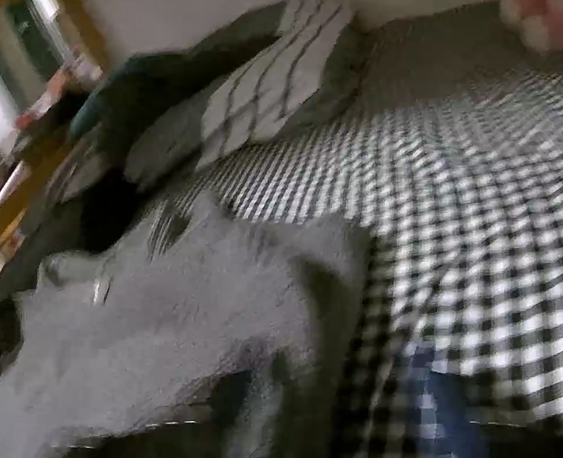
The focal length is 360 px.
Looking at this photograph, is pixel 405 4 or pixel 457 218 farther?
pixel 405 4

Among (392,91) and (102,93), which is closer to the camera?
(392,91)

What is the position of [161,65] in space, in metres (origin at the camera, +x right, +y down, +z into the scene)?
(-0.294, -0.386, 0.760)

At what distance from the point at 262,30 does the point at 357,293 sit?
3.117 feet

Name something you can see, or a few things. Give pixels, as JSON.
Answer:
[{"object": "grey knitted sweater", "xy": [154, 325]}]

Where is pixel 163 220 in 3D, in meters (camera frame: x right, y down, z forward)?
(-0.134, -0.011, 0.393)

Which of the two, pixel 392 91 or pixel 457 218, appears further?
pixel 392 91

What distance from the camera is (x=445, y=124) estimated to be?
12.88 inches

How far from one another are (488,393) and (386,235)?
138mm

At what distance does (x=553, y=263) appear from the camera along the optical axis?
0.497 feet

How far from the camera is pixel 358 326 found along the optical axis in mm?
196

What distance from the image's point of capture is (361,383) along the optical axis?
16.7 cm

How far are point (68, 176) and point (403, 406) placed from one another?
95.5 centimetres

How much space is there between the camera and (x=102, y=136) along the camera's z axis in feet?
2.35

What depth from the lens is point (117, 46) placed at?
4.391 ft

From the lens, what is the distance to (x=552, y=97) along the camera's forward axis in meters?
0.27

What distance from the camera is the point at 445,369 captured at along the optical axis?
148mm

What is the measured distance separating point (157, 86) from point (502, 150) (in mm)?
731
